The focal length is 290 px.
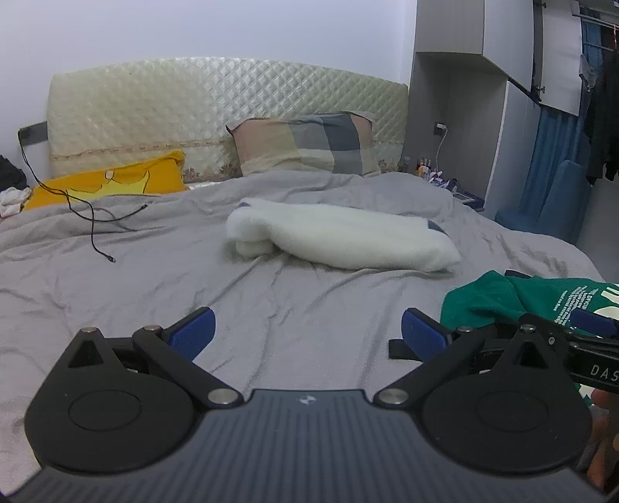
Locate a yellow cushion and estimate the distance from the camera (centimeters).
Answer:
[112,184], 84.9 centimeters

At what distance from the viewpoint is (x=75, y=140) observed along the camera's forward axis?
2.837 ft

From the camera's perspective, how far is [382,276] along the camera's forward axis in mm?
594

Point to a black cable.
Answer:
(89, 216)

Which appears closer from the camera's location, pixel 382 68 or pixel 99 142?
pixel 99 142

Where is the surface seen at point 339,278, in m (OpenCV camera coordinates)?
(0.063, 0.067, 0.591)

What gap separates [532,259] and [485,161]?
3.906ft

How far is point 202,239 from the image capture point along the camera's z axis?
0.688 metres

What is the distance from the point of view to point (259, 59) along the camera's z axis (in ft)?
3.774

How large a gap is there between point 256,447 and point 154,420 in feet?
0.076

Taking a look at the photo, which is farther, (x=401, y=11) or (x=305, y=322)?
(x=401, y=11)

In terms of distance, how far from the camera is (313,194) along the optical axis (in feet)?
3.236

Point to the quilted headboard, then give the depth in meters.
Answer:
[194, 101], 1.055 meters

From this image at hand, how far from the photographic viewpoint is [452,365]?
0.233 feet

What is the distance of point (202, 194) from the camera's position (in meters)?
0.846

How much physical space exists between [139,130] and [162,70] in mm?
275

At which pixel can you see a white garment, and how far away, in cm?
(348, 240), 60.5 cm

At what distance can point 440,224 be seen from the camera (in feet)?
3.012

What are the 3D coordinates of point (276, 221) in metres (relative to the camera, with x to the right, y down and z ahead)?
(-0.070, -0.051, 0.610)

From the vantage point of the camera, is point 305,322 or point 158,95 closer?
point 305,322

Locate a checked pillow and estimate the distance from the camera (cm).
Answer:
(306,143), 120.7 cm

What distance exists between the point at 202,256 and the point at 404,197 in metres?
0.797
